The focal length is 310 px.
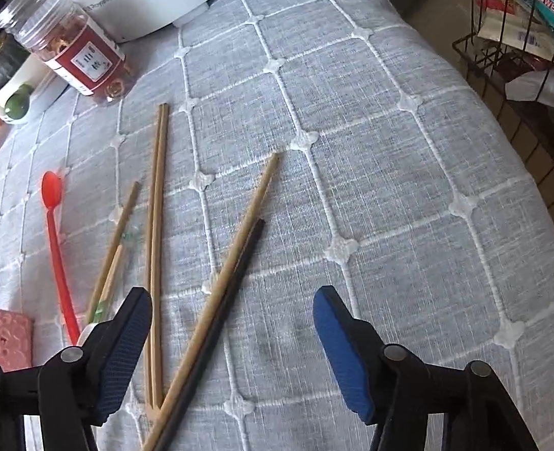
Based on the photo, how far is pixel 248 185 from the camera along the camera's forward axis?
185mm

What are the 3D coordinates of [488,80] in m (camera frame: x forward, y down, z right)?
(0.260, -0.152, 0.240)

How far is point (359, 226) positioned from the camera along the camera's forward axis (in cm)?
15.8

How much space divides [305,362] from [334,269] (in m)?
0.049

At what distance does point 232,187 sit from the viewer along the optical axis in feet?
0.616

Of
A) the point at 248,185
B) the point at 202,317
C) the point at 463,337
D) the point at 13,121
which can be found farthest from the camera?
the point at 13,121

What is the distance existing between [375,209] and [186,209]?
114 millimetres

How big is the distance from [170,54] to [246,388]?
276 millimetres

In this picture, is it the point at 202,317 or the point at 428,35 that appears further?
the point at 428,35

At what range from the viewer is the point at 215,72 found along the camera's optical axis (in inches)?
8.74

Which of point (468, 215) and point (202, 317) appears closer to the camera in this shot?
point (468, 215)

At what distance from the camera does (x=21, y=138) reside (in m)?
0.302

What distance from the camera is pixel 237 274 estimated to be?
16.9 centimetres

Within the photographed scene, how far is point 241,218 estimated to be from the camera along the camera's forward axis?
18.0 cm

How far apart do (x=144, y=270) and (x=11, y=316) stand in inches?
5.76

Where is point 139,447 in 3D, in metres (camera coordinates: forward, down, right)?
(0.149, 0.144, -0.081)

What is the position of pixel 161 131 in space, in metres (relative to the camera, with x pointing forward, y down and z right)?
(0.216, -0.071, -0.085)

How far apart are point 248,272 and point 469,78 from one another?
0.338 metres

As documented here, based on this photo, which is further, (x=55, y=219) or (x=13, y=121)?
(x=13, y=121)

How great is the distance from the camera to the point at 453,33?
19.61 inches

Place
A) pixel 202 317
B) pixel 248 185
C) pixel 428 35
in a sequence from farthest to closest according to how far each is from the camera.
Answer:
pixel 428 35
pixel 248 185
pixel 202 317

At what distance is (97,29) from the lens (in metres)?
0.198

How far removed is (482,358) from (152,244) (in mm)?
200
